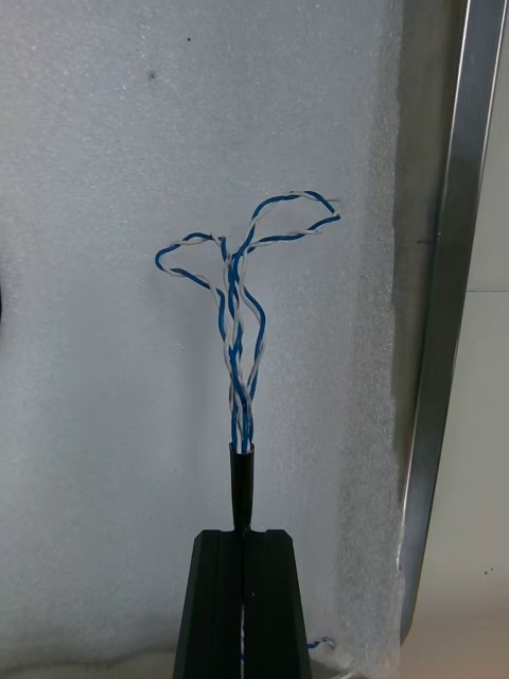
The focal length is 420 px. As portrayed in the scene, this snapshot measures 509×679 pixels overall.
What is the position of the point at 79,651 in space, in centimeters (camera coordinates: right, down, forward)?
(-6.8, 12.7, 16.8)

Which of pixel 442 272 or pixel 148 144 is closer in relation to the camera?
pixel 148 144

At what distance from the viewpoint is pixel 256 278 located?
0.454 feet

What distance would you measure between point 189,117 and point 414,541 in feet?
0.629

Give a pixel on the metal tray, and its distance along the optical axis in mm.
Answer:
(439, 371), 161 mm

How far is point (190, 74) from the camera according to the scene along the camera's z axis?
0.389ft

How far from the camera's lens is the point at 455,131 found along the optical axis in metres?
0.133

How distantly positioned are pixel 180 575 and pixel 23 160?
15.8cm

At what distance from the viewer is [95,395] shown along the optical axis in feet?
0.464

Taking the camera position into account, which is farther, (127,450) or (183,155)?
(127,450)

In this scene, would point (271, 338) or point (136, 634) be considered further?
point (136, 634)

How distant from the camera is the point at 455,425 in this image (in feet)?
0.562

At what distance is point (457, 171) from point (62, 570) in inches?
7.94

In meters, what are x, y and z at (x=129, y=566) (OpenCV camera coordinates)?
(-0.045, 0.089, 0.162)

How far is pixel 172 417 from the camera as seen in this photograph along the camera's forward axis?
0.485ft

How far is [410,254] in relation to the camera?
14.4 centimetres

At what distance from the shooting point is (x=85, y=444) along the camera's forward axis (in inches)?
5.74

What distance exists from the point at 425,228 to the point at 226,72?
0.081 metres
